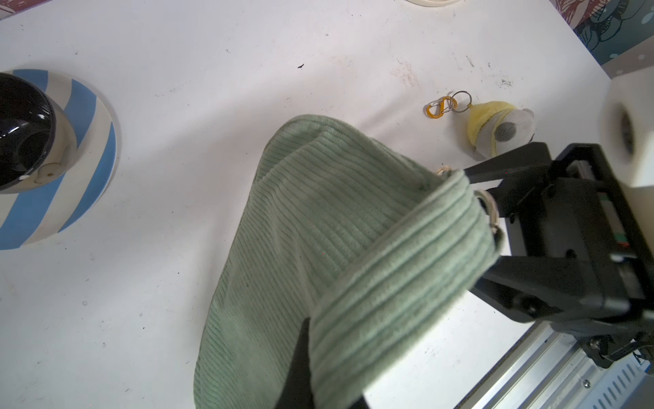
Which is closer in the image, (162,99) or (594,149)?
(594,149)

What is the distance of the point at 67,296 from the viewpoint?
25.2cm

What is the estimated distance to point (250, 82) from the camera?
320 millimetres

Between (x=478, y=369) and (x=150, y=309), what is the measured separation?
404 mm

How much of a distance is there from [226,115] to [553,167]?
33.4 centimetres

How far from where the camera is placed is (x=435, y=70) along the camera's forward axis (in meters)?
0.358

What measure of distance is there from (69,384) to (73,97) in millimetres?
307

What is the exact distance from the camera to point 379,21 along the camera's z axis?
36.2 centimetres

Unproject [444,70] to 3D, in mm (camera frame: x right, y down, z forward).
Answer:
(190, -190, 360)

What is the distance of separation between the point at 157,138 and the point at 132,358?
0.238 meters

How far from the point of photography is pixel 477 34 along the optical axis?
38.0 centimetres

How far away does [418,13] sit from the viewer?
0.373 meters

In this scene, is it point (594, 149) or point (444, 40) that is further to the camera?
point (444, 40)

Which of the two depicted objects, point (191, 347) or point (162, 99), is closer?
point (191, 347)

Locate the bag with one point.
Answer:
(353, 230)

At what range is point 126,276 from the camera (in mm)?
262

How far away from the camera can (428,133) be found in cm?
33.8

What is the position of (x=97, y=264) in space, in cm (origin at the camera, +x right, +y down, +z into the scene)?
(-25.6, 6.9, 26.1)
